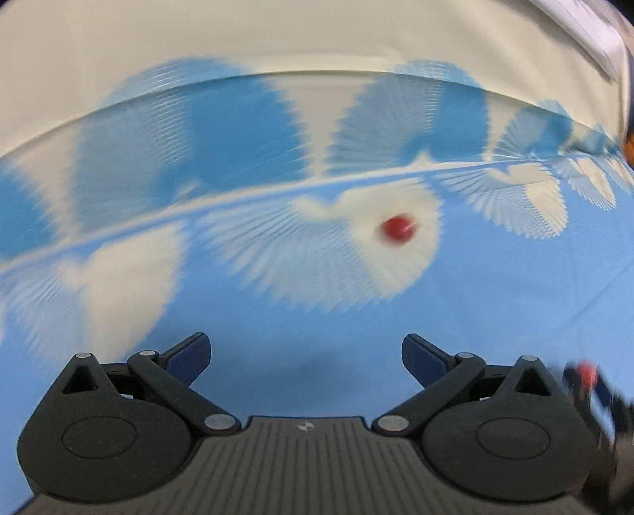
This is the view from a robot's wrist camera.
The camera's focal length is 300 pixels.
1. How far back from the lens is the spot located at x=398, y=229? Tell me briefly.
I'd say 11.7 inches.
2. Say how far the spot at pixel x=547, y=161 is from the spot located at x=398, y=229. Tell me briefly.
Roughly 17.0 inches.
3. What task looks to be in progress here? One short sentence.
It's not clear, but the gripper is open over a patterned cloth, possibly to handle the fabric.
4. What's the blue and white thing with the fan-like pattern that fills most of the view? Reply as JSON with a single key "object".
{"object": "patterned fabric"}
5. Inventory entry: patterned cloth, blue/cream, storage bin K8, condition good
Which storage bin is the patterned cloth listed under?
The patterned cloth is listed under bin K8.
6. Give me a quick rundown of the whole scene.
A dark two-fingered gripper is open at the bottom of the frame, facing a cloth in light blue and cream with a row of fan-like shapes. A small glossy red spot shows on one of the pale shapes, and a blurry dark object with a red part is at the lower right. The image is a bit soft from blur.
